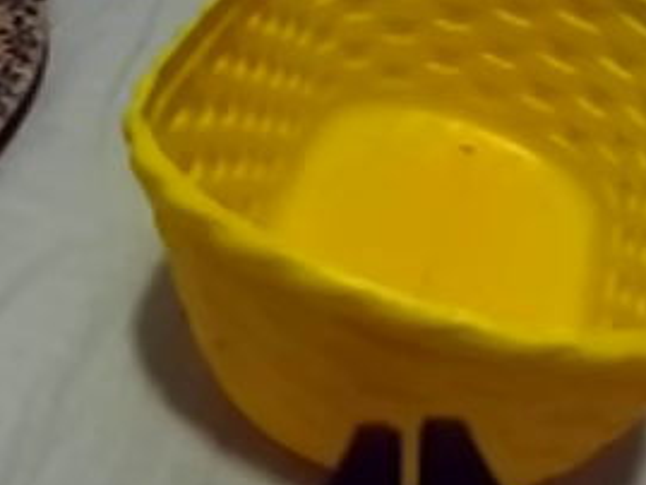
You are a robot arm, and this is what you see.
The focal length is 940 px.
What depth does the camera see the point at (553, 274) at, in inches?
~14.5 in.
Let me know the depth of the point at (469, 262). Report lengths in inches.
~14.4 in.
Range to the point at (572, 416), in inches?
~9.2 in.
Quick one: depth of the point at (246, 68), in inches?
~12.7 in.
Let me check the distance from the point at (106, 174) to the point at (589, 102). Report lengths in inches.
~8.1 in.
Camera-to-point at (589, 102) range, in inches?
~15.4 in.
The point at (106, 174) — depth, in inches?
~14.7 in.
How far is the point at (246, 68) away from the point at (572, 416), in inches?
~6.5 in.
